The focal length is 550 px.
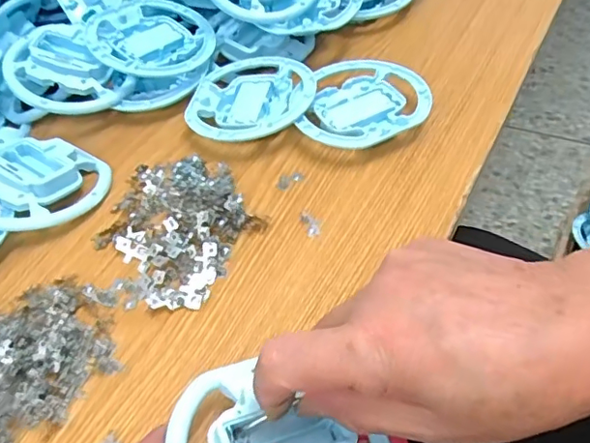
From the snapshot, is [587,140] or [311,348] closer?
[311,348]

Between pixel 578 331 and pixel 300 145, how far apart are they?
26.1 cm

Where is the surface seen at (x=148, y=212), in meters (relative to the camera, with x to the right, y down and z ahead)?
(-0.102, -0.006, 0.386)

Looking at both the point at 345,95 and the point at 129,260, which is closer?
the point at 129,260

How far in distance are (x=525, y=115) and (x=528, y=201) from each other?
315 mm

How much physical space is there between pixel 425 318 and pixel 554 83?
1.63 meters

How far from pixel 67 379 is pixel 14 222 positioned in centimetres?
12.5

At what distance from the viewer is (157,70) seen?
450mm

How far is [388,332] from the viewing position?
0.20 meters

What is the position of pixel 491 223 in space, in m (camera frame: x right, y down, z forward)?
(0.470, 0.006, 1.320)

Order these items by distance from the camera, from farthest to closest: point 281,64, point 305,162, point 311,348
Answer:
point 281,64 → point 305,162 → point 311,348

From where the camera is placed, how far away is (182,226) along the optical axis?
36.8 cm

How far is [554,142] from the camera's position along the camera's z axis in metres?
1.47

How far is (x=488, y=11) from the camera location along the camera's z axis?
537 mm

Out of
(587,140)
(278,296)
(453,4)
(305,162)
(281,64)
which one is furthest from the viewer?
(587,140)

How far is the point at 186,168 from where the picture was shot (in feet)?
1.33

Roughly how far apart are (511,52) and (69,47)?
0.38 meters

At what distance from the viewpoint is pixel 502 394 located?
19.5 centimetres

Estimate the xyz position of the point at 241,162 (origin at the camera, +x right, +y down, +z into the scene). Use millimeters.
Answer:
(-41, -45, 420)

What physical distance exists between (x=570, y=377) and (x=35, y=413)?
259 mm

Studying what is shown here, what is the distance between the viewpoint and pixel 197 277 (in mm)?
342

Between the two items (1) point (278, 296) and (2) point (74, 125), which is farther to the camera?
(2) point (74, 125)

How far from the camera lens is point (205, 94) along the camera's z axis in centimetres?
45.9
